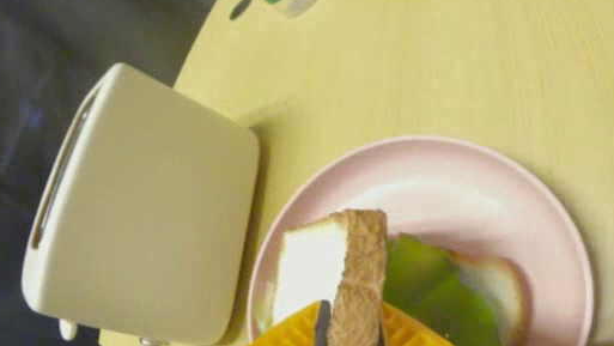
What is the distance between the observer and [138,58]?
81.2 cm

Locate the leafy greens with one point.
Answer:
(448,297)

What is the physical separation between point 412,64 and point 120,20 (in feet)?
2.521

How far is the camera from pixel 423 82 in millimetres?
275

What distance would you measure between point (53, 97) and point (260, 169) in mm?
616

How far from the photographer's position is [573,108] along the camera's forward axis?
18.4 cm

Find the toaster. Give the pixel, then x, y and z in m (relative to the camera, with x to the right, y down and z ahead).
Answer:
(143, 210), at (-0.117, 0.031, 0.262)

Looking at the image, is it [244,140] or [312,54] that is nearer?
[244,140]

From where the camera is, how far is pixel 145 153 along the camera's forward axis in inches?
10.64

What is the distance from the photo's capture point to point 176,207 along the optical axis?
0.280 m

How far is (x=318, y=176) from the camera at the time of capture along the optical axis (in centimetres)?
26.3

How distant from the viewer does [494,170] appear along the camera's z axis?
18.9 cm

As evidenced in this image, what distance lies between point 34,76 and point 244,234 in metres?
0.691

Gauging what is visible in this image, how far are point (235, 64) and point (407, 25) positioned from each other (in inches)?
11.23

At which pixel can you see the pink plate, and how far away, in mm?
(464, 184), 204 mm

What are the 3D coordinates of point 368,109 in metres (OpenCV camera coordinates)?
(0.048, -0.058, 0.304)

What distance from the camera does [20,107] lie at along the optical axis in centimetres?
64.1

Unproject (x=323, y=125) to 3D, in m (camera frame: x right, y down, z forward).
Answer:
(0.014, -0.047, 0.332)

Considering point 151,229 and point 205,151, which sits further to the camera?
point 205,151

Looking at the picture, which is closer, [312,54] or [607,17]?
[607,17]
